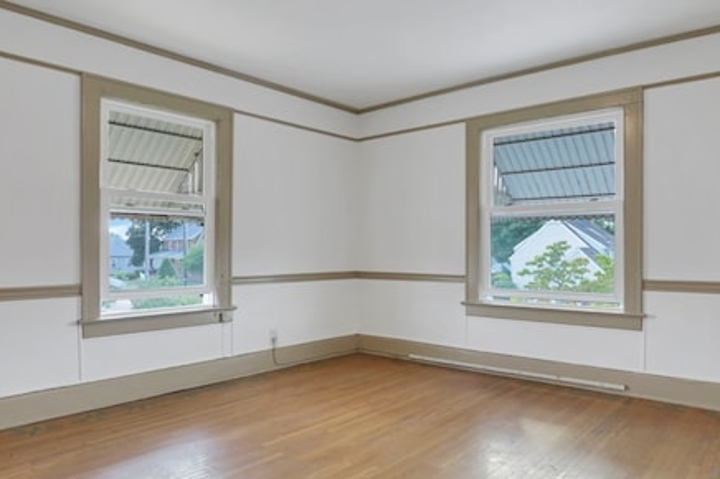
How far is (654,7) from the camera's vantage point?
137 inches

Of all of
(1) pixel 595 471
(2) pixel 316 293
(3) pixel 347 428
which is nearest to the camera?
(1) pixel 595 471

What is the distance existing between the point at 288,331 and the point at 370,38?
287 cm

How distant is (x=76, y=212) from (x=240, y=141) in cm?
159

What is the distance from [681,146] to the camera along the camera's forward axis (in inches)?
153

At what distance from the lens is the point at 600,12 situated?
356cm

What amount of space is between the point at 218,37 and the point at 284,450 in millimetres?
3043

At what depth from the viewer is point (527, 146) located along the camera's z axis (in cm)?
482

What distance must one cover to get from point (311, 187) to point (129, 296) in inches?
85.5

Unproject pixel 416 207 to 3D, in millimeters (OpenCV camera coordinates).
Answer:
(615, -339, 5548)

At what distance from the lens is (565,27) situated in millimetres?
3805

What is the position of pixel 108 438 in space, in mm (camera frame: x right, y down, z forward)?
(-1572, 1249, 3257)

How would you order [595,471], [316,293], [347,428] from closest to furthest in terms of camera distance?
1. [595,471]
2. [347,428]
3. [316,293]

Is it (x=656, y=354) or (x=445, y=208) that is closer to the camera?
(x=656, y=354)

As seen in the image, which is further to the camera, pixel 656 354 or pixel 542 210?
pixel 542 210

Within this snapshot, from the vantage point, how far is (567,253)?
4528 millimetres

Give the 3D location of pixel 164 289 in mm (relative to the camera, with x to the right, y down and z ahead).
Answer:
(-1627, 426, 4380)

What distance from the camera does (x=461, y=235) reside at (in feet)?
16.9

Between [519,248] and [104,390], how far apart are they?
3.68 metres

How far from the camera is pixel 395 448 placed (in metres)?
3.04

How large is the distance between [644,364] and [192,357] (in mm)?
3728

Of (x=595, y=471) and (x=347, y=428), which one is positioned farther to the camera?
(x=347, y=428)

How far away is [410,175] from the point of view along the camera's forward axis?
561cm
